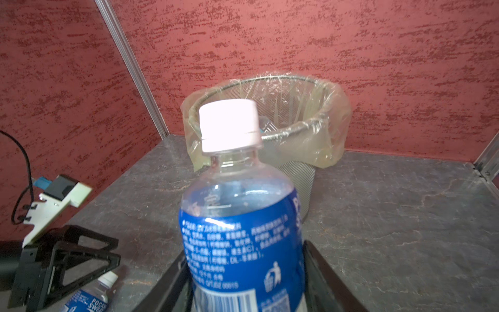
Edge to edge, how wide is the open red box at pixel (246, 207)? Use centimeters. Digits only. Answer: No open red box in view
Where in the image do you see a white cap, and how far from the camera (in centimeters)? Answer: (230, 125), 8 cm
